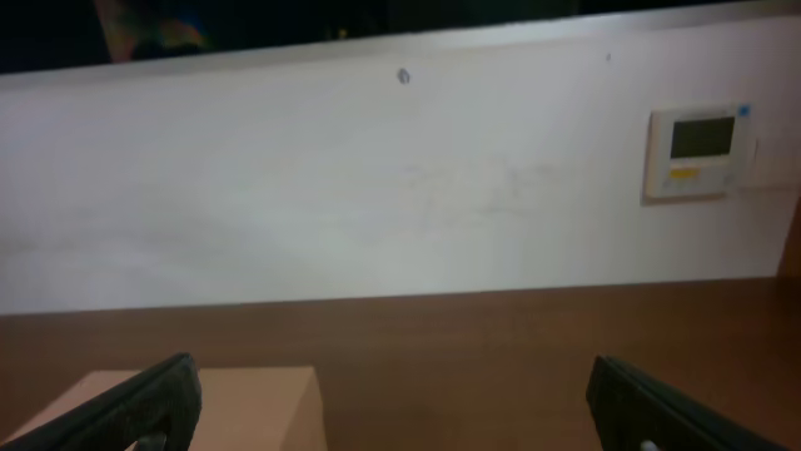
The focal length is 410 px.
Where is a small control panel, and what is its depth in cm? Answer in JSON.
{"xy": [695, 149], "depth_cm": 55.8}
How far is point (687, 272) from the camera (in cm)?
62.0
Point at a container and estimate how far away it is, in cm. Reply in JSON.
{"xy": [238, 404], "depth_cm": 28.9}
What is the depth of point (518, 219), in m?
0.610
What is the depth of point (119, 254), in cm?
66.3
